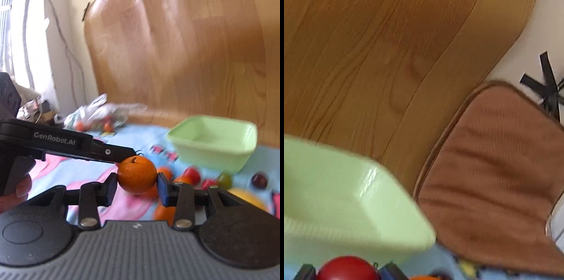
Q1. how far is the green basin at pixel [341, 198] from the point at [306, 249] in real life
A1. 15.4 cm

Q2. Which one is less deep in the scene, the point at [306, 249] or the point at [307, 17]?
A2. the point at [306, 249]

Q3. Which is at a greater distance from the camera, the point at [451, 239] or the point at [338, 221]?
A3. the point at [451, 239]

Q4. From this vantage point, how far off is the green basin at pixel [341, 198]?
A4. 39.6 cm

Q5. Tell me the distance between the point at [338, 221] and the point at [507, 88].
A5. 32.2 cm

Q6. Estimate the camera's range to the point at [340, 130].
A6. 44.4 cm

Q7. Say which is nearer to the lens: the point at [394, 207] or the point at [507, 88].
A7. the point at [394, 207]

